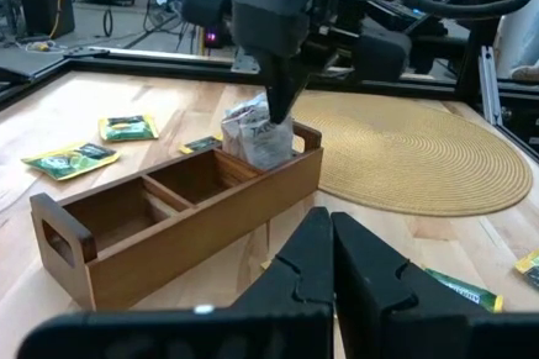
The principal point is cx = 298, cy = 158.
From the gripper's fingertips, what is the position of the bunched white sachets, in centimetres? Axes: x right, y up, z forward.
[-5.2, 4.0, 25.6]
